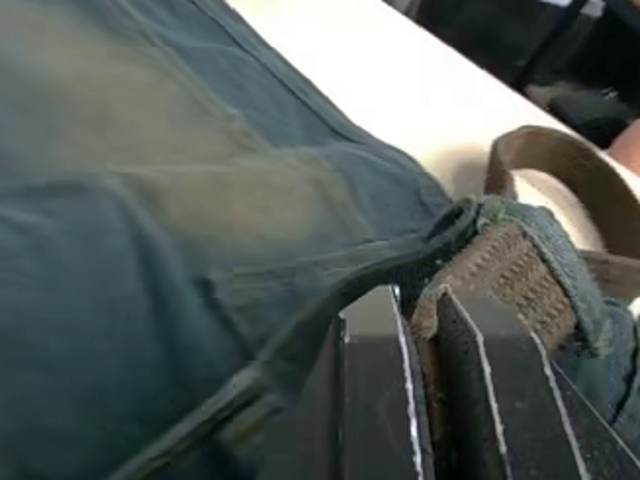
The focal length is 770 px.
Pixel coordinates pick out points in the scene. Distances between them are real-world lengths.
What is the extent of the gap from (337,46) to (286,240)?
244 millimetres

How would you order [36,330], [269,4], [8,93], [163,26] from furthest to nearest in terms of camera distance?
1. [269,4]
2. [163,26]
3. [8,93]
4. [36,330]

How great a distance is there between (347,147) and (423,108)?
0.135 m

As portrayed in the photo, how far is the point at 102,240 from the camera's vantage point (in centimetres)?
22.1

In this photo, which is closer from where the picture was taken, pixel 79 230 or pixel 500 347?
pixel 500 347

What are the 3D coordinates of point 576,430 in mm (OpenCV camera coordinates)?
(23, 17, 67)

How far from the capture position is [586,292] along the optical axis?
12.6 centimetres

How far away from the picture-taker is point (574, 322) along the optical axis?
12.2cm

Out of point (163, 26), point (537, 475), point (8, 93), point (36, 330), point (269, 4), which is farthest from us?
point (269, 4)

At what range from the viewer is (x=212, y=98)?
13.12 inches

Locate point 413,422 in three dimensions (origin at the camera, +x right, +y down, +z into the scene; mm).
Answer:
(8, 16, 67)

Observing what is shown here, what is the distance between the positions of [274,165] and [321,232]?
40 millimetres

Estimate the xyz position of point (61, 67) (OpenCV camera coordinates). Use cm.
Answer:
(-9.6, -6.4, 29.3)

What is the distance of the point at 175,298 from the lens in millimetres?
219

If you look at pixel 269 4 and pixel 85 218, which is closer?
pixel 85 218

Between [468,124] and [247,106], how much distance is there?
20.0 cm

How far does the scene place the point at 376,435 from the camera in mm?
65

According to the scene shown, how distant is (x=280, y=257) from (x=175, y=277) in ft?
0.149

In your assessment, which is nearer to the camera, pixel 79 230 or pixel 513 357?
pixel 513 357

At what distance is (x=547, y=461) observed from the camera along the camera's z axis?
6.4 cm

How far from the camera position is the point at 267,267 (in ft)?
0.828

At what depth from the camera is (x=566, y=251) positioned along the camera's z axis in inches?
5.19
